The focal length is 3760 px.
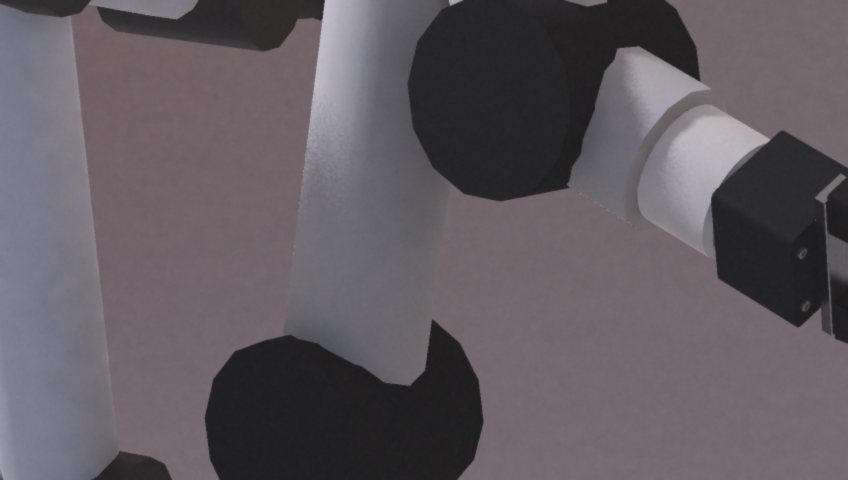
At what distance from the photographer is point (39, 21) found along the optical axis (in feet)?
5.499

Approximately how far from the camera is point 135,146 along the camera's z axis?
3383mm

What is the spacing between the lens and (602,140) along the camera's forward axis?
62.68 inches

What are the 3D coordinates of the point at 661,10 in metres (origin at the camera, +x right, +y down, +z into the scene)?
(0.104, -0.101, 1.651)

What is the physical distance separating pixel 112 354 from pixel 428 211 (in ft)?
3.174

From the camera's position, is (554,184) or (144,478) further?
(144,478)

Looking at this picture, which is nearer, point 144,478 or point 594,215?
point 144,478

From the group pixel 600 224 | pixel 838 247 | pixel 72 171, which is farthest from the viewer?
pixel 600 224

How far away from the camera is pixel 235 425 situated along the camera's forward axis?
1728 millimetres

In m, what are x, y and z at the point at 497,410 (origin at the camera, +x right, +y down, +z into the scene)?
(0.050, 0.116, 2.549)

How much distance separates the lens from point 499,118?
1.607 meters

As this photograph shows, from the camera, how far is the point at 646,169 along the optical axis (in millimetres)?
1586

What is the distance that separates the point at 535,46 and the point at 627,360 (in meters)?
1.137

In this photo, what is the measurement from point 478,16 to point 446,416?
221 mm

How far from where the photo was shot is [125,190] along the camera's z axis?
3190 mm

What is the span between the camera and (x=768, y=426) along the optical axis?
255.1 centimetres

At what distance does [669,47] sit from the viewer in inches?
64.58

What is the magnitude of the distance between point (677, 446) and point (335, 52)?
861 mm

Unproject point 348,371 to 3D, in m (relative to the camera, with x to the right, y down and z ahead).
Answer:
(-0.034, 0.060, 1.700)

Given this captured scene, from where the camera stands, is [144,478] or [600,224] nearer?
[144,478]

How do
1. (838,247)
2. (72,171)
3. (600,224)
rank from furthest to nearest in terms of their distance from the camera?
(600,224) → (72,171) → (838,247)

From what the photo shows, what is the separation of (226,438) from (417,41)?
0.733ft

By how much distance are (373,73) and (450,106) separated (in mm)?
62
